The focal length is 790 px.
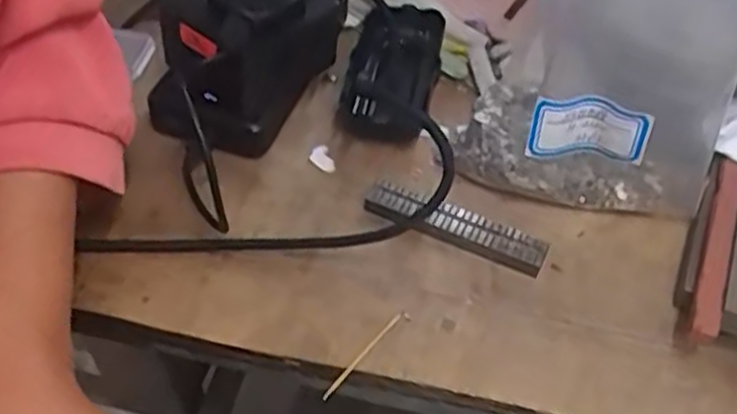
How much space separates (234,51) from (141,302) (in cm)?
13.4

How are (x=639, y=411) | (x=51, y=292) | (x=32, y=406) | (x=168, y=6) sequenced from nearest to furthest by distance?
(x=32, y=406) < (x=51, y=292) < (x=639, y=411) < (x=168, y=6)

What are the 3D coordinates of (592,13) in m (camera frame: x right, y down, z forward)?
(0.125, -0.108, 0.440)

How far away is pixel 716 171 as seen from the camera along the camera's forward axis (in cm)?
43.7

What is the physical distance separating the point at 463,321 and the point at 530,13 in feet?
0.629

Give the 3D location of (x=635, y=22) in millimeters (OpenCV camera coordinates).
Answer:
(140, -97, 414)

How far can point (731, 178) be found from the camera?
434mm

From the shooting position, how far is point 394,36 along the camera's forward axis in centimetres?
49.8

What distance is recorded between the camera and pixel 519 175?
0.428 m

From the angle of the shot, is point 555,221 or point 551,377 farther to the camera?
point 555,221

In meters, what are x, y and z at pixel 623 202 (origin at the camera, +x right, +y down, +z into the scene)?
(0.141, -0.002, 0.434)

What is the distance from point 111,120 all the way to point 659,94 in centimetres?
28.3

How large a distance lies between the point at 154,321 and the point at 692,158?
30.4cm

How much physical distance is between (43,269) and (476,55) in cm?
30.9

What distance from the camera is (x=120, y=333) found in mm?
381

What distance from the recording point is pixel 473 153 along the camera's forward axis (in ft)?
1.432

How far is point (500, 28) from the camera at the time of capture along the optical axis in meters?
0.492

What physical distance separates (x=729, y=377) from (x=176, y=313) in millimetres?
265

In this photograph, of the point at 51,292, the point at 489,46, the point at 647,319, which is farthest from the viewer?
the point at 489,46

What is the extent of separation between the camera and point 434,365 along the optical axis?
0.366 metres

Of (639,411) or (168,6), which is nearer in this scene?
(639,411)

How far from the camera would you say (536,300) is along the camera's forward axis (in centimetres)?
39.9

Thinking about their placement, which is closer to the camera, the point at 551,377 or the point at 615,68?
the point at 551,377
